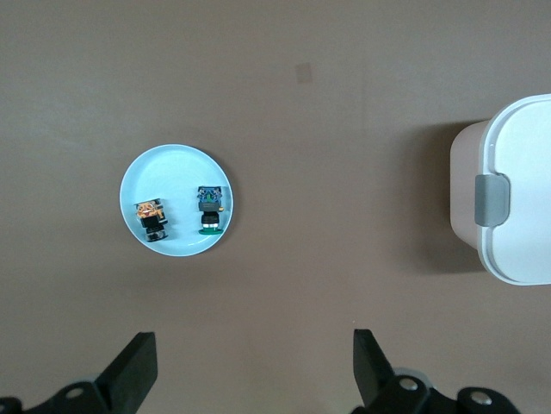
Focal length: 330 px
> Is the plate at (176,165) less than 80 cm from where the fingers end?
a. No
b. Yes
b
> How far ahead of the fingertips is the orange switch at (152,220), measured along the gripper's pointing direction?
a. 21.8 cm
b. 37.5 cm
c. 64.4 cm
d. 110.8 cm
b
> Should the hand be moved left or right to match up with the orange switch at (152,220)?
a. left
b. right
a
> Tell me the up/down offset of the orange switch at (152,220) relative to the end effector's line of sight in the wrist image.
1.4 cm up
